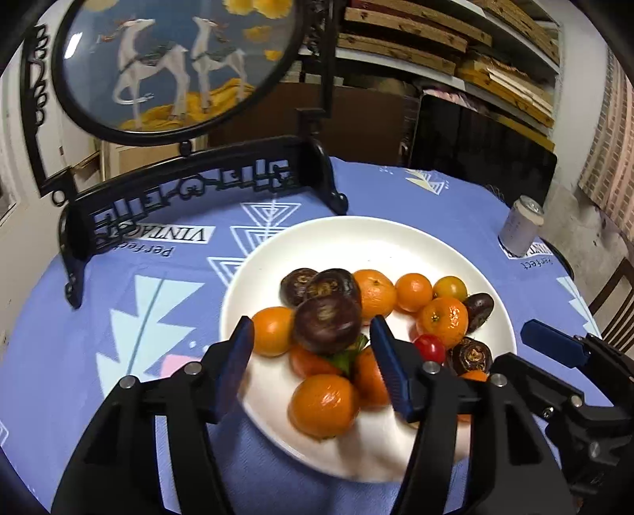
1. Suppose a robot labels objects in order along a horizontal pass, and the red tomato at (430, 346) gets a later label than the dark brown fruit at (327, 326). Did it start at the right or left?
Left.
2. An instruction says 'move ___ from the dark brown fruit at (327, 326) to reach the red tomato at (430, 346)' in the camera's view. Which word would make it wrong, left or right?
Left.
